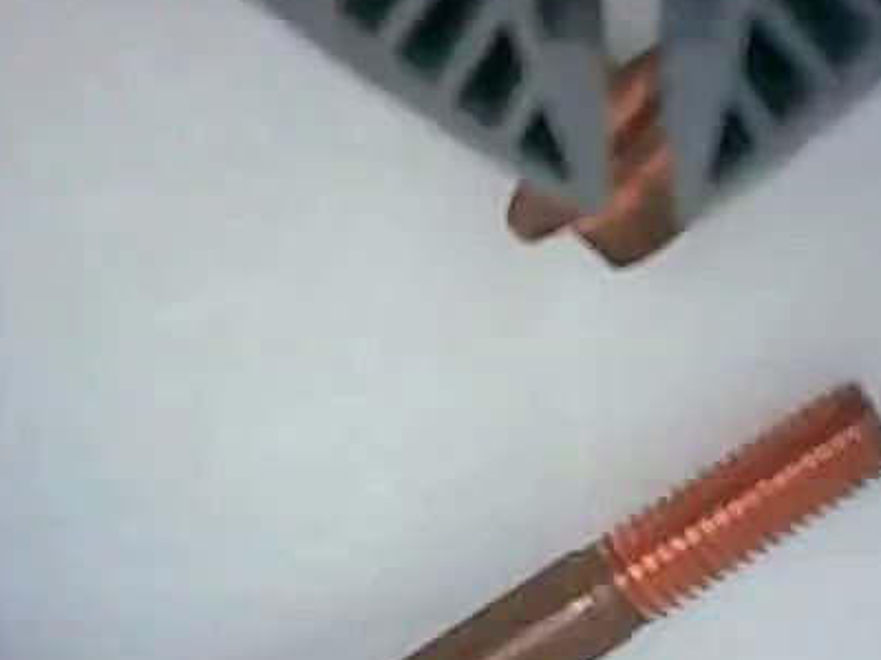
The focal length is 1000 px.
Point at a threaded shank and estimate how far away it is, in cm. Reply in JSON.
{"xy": [829, 446], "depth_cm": 5.4}
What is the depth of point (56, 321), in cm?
5.2
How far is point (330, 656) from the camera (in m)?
0.058
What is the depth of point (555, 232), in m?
0.049
